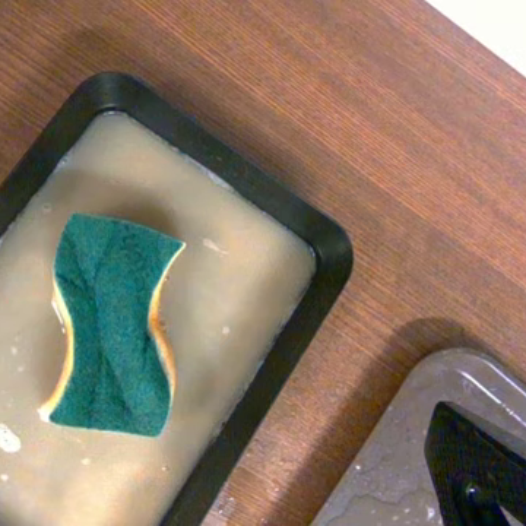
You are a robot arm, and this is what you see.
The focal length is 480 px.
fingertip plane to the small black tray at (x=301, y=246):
21.3 cm
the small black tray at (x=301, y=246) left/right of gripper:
Right
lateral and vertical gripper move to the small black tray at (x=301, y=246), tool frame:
6.8 cm to the right, then 5.4 cm down
